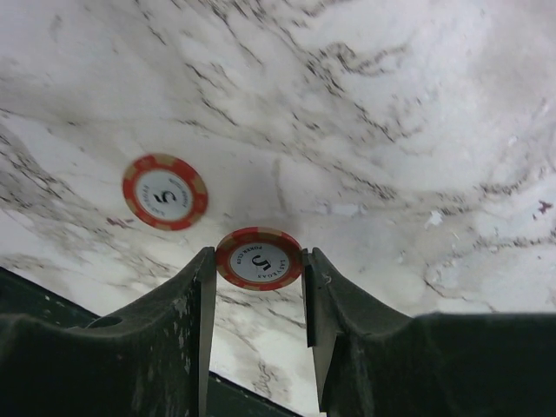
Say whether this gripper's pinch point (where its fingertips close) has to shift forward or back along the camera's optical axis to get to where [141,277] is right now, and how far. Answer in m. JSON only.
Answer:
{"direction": "forward", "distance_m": 0.042}

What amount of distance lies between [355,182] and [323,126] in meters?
0.029

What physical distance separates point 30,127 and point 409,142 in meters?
0.164

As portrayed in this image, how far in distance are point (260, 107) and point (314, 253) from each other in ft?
0.203

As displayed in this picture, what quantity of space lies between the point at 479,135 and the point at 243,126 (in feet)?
0.314

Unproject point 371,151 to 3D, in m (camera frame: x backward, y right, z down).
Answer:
(-0.143, 0.038, -0.025)

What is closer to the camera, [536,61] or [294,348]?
[536,61]

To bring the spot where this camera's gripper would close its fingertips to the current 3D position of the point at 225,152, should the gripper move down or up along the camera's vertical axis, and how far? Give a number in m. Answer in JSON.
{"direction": "up", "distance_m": 0.045}

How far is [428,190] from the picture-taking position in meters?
0.150

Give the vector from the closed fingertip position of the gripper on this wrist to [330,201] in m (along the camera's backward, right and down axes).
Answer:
(-0.008, 0.029, -0.024)

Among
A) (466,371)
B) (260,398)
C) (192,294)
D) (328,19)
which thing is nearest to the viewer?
(466,371)

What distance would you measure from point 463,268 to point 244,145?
124mm

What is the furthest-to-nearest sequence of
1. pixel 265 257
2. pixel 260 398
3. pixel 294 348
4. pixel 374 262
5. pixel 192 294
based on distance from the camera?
1. pixel 260 398
2. pixel 294 348
3. pixel 374 262
4. pixel 265 257
5. pixel 192 294

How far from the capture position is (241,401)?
250 mm

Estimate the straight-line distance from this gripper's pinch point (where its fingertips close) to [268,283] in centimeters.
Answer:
1.7

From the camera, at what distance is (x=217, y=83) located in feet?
0.437

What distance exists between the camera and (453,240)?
163mm

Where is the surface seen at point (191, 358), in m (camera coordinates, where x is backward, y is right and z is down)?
(-0.088, -0.023, 0.038)

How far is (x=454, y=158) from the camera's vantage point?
0.465 feet

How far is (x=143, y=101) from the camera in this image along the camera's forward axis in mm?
139

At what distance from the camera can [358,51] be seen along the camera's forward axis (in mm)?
124

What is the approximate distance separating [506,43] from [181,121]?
12.5 cm

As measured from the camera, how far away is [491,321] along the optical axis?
3.3cm

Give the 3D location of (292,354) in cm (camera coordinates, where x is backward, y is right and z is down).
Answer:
(-21.7, 0.7, 9.1)

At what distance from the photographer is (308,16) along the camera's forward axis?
119 mm

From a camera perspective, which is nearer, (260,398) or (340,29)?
(340,29)
